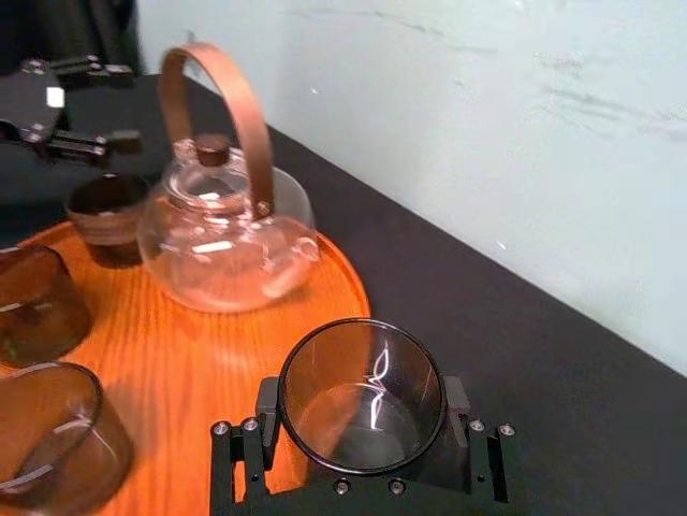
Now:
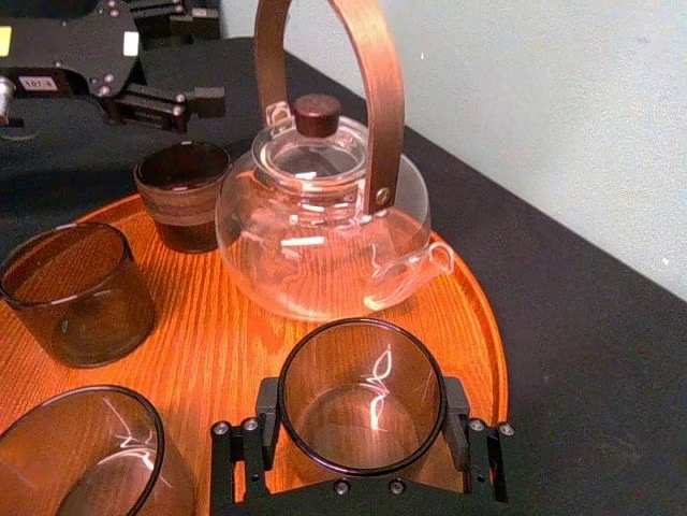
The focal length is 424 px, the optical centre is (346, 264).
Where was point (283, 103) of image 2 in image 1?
[189, 140]
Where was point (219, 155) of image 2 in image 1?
[139, 183]
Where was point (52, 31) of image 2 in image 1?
out of view
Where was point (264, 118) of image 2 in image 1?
[173, 151]
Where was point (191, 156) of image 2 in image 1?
[114, 186]
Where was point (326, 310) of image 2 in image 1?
[235, 300]
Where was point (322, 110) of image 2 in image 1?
[216, 146]
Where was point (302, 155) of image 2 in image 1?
[205, 180]
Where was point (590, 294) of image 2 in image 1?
[446, 272]
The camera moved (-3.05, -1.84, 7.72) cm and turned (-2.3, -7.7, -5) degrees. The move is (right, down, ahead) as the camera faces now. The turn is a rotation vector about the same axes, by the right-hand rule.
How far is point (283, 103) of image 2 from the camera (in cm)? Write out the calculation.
Same point in image 1: (189, 140)
Lens distortion: small
With the camera's turn undone = (189, 140) rotated by (2.3, 7.7, 5) degrees = (261, 116)
Disparity in x = 261 - 283 = -22 px
Pixels from centre = 261 - 346 = -85 px
Depth = (focal length · move right - pixels from centre · move ahead) / disparity = (424 · (-3.05) - (-85) · 7.72) / (-22) = (-1293.2 - (-656.2)) / (-22) = -637 / (-22) = 29.0 cm
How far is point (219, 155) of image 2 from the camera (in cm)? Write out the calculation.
Same point in image 1: (139, 183)
Lens distortion: small
With the camera's turn undone = (139, 183) rotated by (2.3, 7.7, 5) degrees = (212, 155)
Disparity in x = 212 - 219 = -7 px, too small to triangulate
Estimated depth ≈ 32.8 cm
